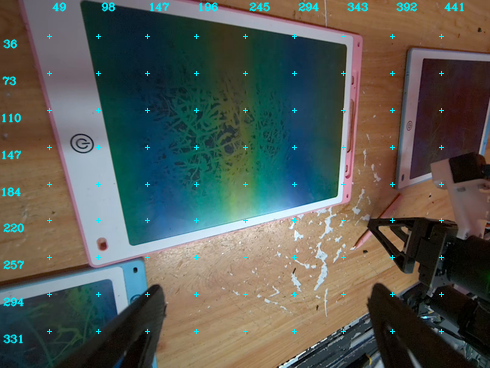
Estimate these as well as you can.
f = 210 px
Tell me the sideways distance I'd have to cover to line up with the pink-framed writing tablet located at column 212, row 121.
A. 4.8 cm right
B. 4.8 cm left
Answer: B.
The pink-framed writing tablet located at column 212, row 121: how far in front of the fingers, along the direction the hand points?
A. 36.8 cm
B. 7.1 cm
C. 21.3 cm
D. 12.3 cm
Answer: D.
